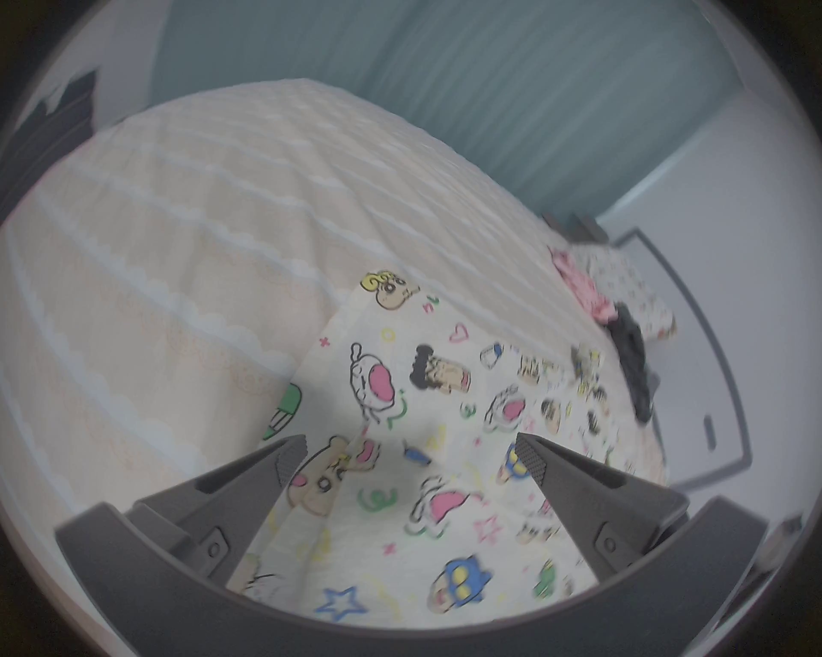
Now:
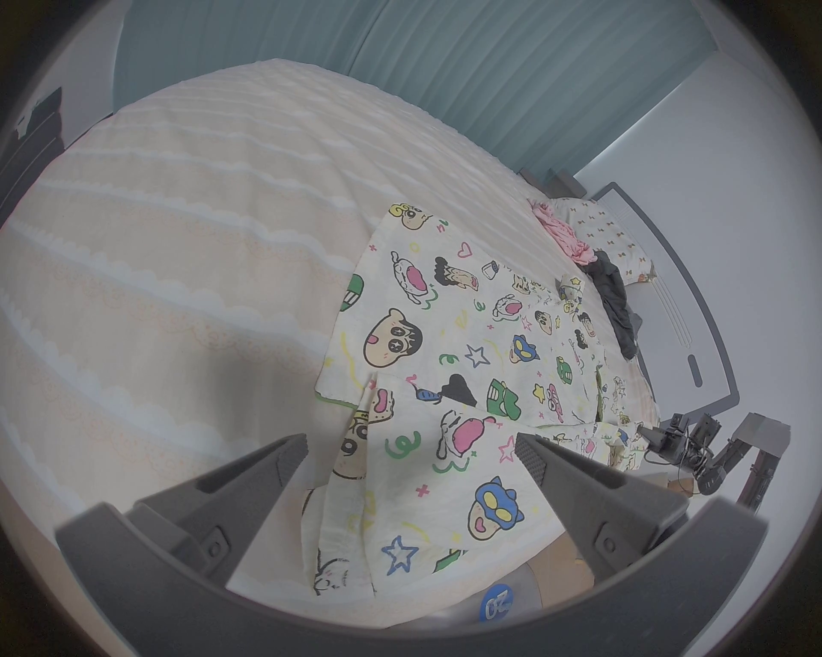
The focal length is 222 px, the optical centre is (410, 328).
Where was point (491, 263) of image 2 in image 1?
[493, 346]
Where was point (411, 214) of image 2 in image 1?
[390, 289]
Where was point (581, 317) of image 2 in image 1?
[596, 394]
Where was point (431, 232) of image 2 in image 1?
[414, 312]
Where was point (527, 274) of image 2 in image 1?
[538, 351]
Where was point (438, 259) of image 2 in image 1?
[421, 348]
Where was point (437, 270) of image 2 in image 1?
[416, 365]
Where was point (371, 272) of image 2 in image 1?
[315, 380]
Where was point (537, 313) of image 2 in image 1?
[544, 405]
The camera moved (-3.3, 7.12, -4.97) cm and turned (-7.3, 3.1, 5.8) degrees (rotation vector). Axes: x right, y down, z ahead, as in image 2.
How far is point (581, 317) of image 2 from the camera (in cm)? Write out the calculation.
In image 1: (596, 394)
Lens distortion: too large to triangulate
Depth by eye ≈ 42.9 cm
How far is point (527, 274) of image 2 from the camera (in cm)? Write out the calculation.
In image 1: (538, 351)
Lens distortion: too large to triangulate
Depth by eye ≈ 37.2 cm
